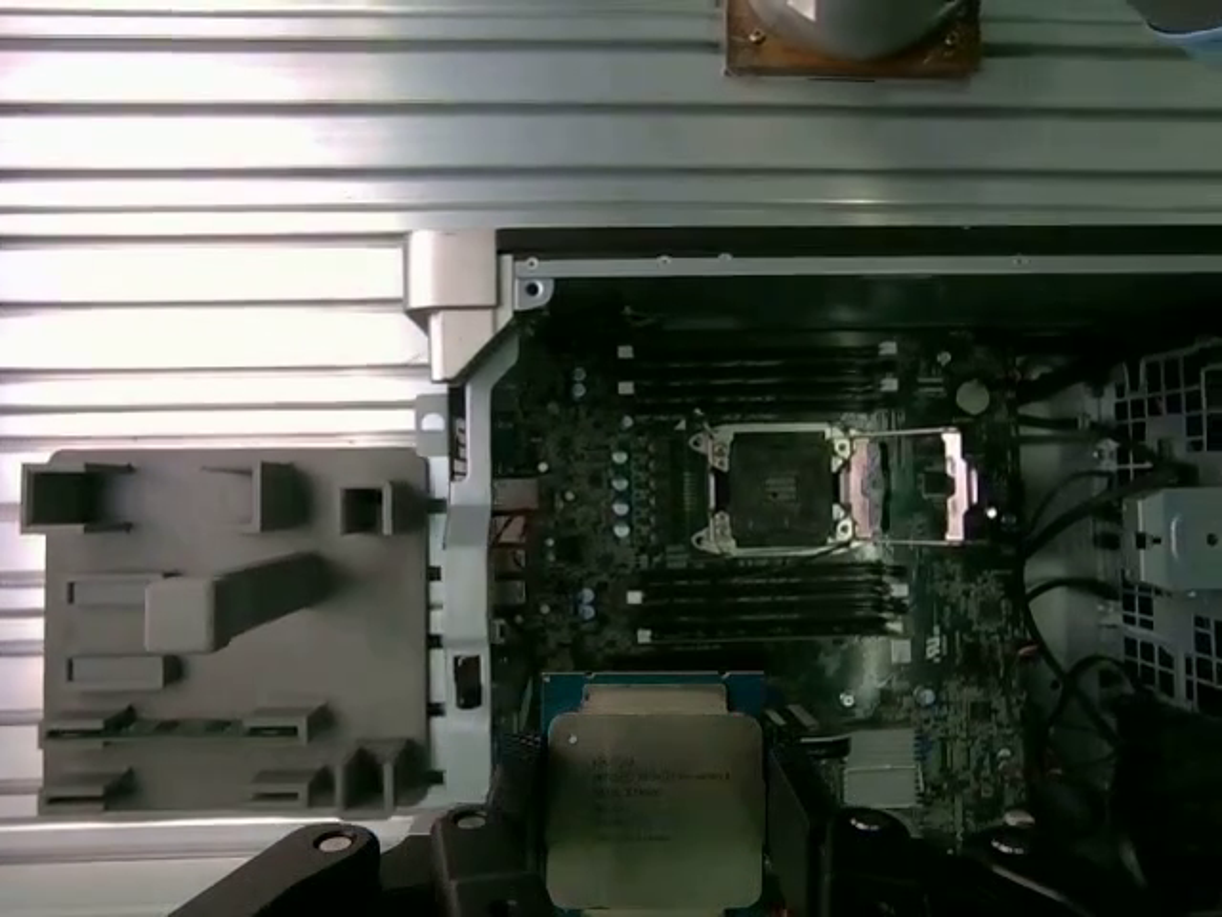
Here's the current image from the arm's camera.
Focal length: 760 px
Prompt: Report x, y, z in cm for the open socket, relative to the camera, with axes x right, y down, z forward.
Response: 9.5, 1.4, 43.2

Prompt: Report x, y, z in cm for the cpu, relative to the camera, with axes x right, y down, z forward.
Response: 0.9, 6.7, 14.7

